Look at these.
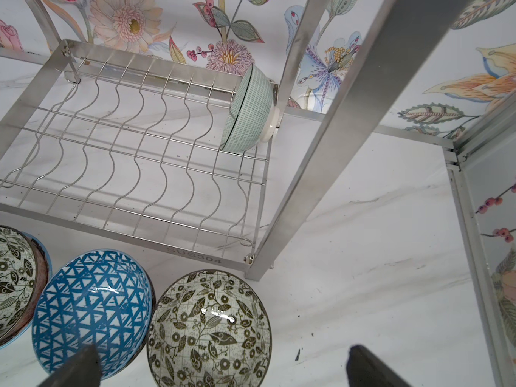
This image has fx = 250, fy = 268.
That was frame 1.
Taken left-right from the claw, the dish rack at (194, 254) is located 27 mm to the left.
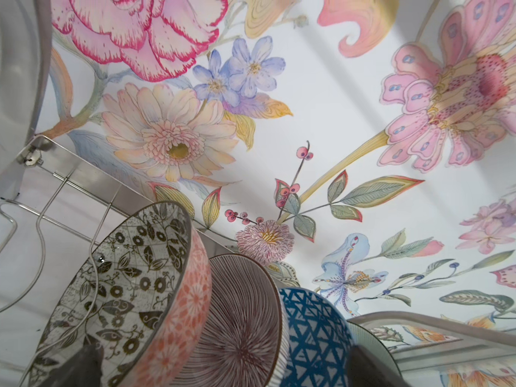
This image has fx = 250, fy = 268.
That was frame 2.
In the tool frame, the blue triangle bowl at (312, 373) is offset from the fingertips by 84 mm to the right, 135 mm down and 81 mm forward.
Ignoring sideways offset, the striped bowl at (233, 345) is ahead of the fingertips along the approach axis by 77 mm.
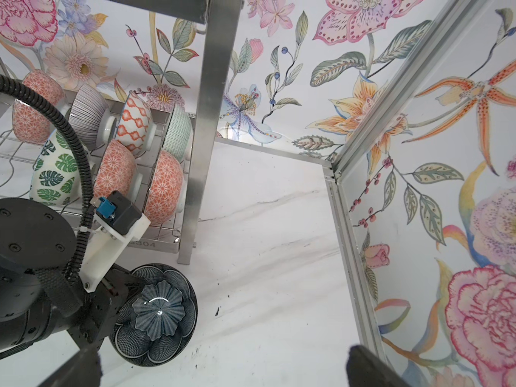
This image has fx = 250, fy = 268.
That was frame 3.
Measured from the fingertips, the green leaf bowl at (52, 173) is 342 mm away.
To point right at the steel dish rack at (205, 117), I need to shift 10 mm to the left and 59 mm up.
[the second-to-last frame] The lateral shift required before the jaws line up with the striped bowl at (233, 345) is 11 mm to the right.
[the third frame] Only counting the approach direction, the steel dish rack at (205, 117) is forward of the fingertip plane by 168 mm.
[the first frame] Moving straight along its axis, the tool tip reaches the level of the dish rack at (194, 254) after 178 mm.
